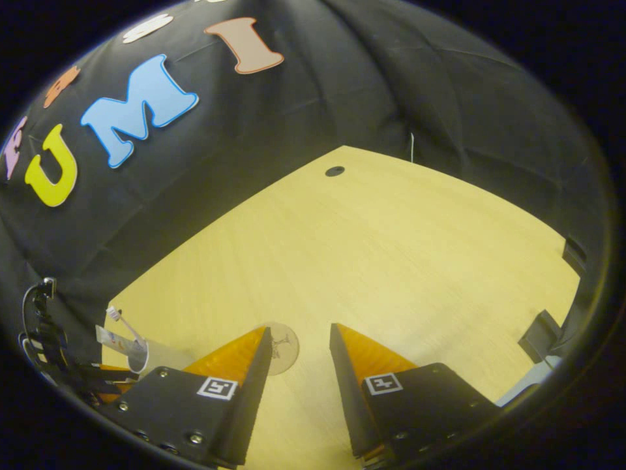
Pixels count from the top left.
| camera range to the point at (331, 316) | 25 cm |
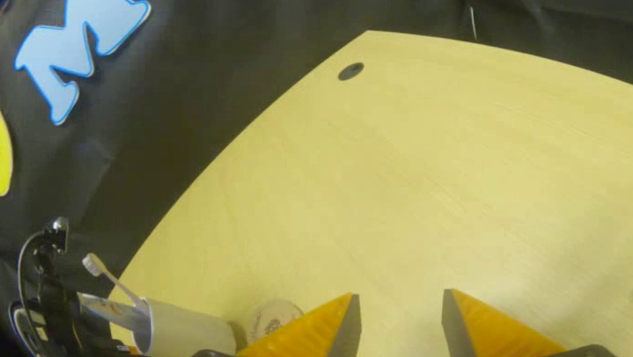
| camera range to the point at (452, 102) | 32 cm |
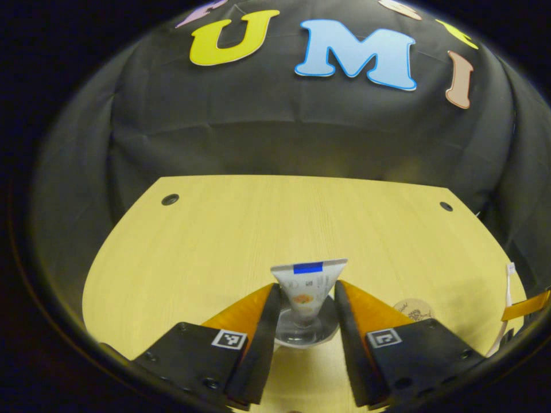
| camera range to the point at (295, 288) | 12 cm |
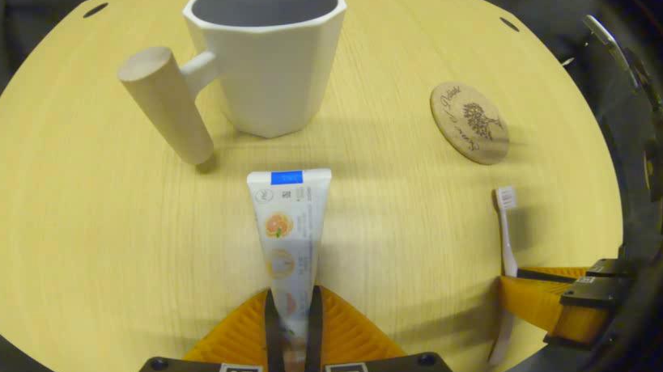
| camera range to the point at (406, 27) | 27 cm |
